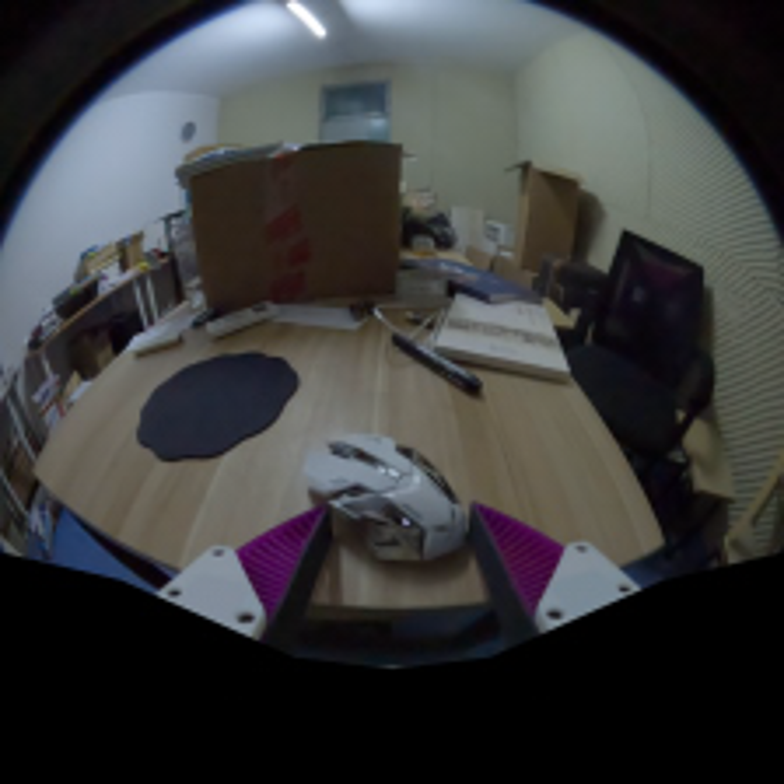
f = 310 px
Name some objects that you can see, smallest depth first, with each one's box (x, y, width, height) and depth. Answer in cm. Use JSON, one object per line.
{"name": "white computer mouse", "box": [304, 434, 162, 126], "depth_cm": 16.5}
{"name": "black mouse pad", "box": [136, 354, 162, 108], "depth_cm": 29.9}
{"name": "black pen", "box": [392, 332, 91, 64], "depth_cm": 32.2}
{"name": "white book", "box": [434, 294, 136, 88], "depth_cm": 40.2}
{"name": "brown cardboard box", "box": [189, 144, 213, 168], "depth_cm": 48.1}
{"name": "white power strip", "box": [206, 301, 70, 39], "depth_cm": 48.6}
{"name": "white book", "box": [273, 304, 91, 25], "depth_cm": 51.8}
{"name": "white book", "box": [126, 301, 66, 56], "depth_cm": 54.0}
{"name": "dark blue book", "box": [402, 259, 140, 45], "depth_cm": 59.8}
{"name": "brown cardboard box", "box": [508, 161, 73, 112], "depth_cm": 154.2}
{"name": "brown cardboard box", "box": [490, 256, 46, 31], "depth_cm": 222.0}
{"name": "brown cardboard box", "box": [466, 245, 28, 25], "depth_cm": 250.7}

